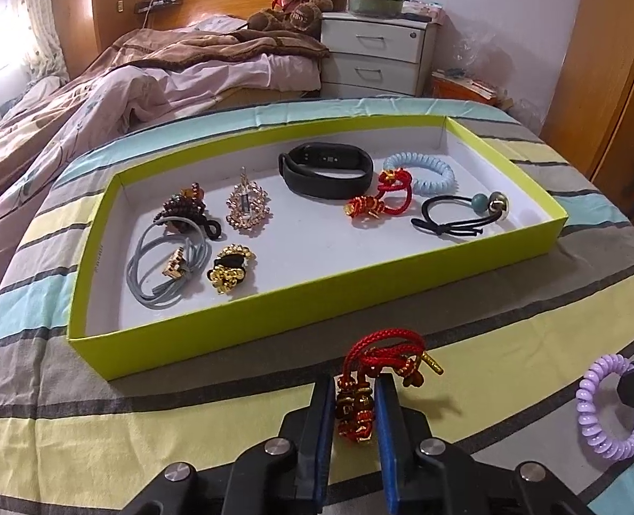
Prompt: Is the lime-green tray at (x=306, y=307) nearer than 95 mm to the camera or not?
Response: nope

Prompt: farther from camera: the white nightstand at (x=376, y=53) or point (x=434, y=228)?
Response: the white nightstand at (x=376, y=53)

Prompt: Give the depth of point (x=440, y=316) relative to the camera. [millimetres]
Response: 151 mm

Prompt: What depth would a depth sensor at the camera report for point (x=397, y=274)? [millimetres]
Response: 139 mm

